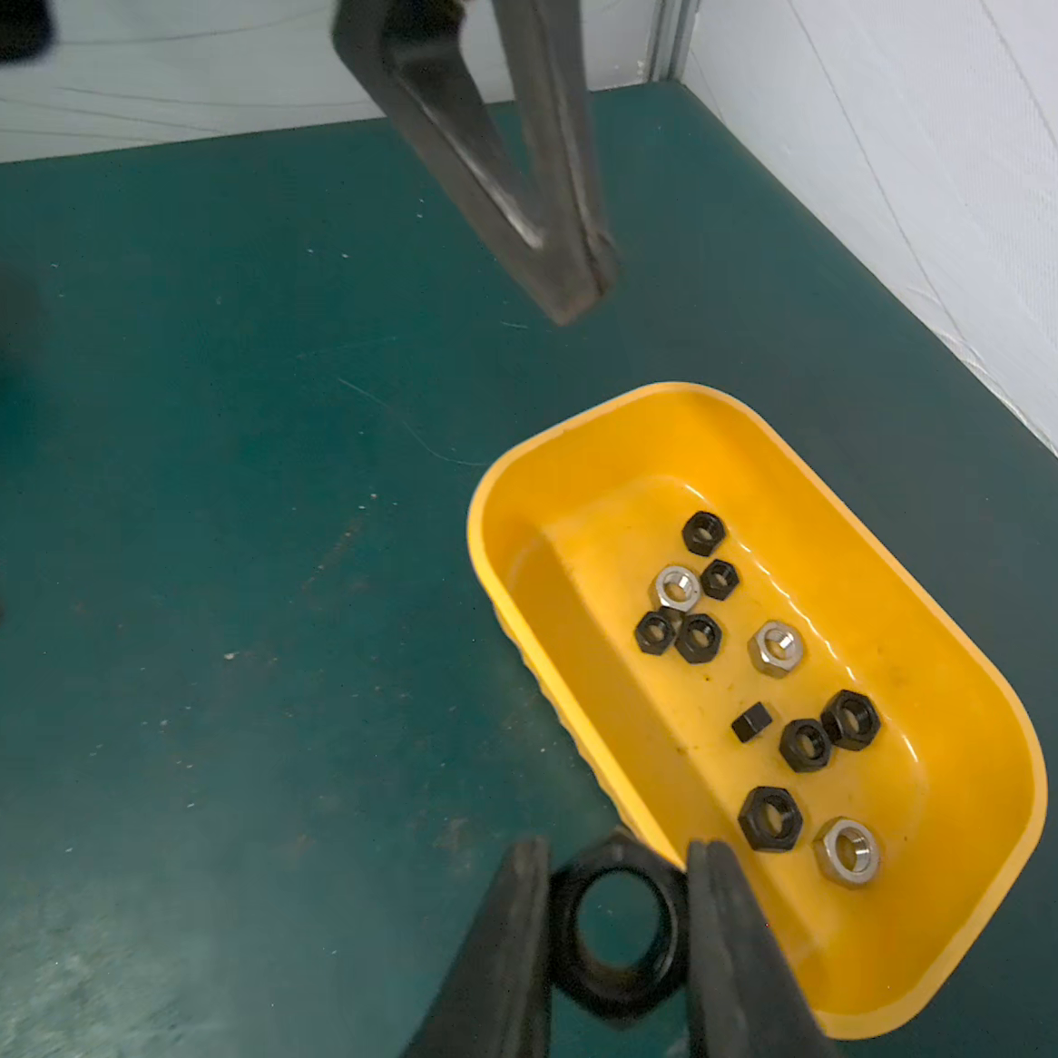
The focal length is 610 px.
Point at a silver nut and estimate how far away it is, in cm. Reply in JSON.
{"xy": [844, 848], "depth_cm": 28.4}
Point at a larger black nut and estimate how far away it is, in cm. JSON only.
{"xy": [705, 531], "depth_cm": 35.4}
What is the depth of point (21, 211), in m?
0.399
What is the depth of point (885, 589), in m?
0.300
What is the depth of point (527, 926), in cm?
7.3
